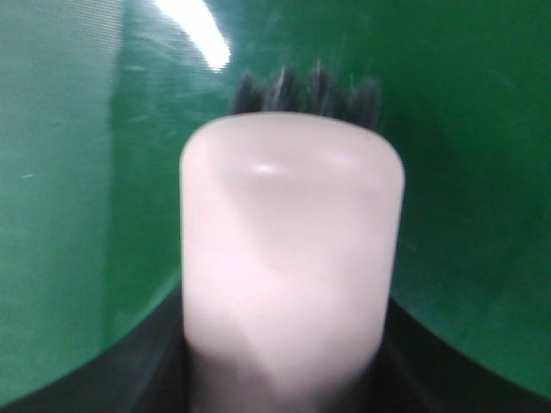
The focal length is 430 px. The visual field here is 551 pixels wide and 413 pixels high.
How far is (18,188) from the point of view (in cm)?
20.0

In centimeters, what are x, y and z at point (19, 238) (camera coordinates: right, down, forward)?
(-12.5, 2.2, 21.0)

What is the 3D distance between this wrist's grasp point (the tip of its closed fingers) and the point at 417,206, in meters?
0.087

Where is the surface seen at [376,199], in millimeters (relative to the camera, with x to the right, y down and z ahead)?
(20, 1, 83)

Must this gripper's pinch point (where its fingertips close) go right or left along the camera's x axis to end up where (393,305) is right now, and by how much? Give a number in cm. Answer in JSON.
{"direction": "right", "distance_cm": 2.9}

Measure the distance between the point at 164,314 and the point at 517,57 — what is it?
0.149 metres

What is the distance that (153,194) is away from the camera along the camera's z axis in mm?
193

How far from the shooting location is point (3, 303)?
0.225 meters

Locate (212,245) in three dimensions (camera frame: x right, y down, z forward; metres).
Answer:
(-0.012, 0.010, 0.083)

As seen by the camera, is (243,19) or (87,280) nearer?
(243,19)

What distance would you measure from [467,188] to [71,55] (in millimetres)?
170

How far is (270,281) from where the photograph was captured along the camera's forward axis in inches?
3.11

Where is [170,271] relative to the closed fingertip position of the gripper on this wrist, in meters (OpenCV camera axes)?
(-0.051, 0.008, 0.085)

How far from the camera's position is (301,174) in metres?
0.077

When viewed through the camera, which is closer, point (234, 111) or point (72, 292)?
point (234, 111)

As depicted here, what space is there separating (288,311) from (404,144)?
11.2cm

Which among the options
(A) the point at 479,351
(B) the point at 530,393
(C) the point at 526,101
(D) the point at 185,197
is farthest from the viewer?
(A) the point at 479,351

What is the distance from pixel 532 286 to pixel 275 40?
14.9 cm

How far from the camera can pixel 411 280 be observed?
0.191m

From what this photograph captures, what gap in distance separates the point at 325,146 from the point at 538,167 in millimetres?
128

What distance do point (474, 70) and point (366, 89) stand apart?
4.0cm

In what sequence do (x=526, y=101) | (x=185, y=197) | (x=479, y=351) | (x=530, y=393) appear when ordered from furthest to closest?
(x=479, y=351) > (x=526, y=101) > (x=185, y=197) > (x=530, y=393)

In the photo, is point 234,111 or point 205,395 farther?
point 234,111

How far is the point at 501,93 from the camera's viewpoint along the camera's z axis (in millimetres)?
161

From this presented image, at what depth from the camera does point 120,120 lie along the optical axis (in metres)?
0.183

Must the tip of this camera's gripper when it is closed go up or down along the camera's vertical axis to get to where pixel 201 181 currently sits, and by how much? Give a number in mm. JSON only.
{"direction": "up", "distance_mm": 32}

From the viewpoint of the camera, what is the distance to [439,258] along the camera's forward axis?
0.607 ft
